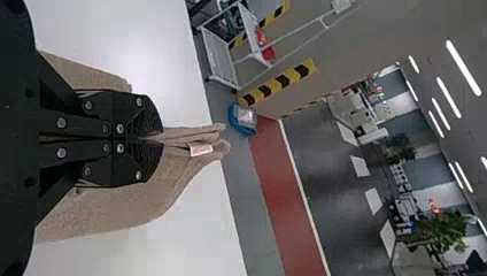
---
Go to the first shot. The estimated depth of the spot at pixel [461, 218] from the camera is twenty-three feet.
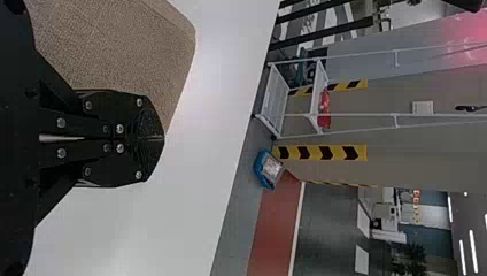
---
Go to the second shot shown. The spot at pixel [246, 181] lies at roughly seven feet from the camera.
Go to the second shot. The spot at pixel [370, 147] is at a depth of six feet.
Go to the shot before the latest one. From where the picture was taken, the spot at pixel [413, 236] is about twenty-two feet away.
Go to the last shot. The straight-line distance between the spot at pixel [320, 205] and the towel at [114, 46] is twelve feet.
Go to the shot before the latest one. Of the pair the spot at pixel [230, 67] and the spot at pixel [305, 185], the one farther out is the spot at pixel [305, 185].
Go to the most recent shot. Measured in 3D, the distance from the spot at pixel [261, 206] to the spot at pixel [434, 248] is thirty-eight feet.
